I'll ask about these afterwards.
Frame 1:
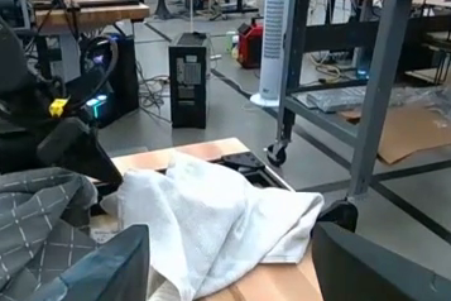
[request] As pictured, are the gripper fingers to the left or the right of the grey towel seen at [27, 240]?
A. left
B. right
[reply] B.
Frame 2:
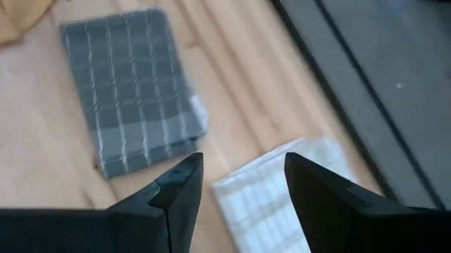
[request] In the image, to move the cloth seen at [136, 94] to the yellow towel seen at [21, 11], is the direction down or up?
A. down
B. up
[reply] B.
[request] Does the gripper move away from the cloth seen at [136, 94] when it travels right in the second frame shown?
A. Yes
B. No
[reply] A.
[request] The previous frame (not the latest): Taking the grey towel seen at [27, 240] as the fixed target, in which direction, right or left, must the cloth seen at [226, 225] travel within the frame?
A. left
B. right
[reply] A.
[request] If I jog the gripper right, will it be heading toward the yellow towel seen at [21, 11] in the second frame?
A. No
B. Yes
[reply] A.
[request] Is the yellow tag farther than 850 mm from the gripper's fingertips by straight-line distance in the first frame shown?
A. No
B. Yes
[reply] A.
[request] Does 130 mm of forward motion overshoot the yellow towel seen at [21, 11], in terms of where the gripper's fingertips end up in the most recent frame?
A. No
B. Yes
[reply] A.
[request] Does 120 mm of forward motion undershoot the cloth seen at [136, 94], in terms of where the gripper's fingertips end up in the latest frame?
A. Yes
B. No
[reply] A.
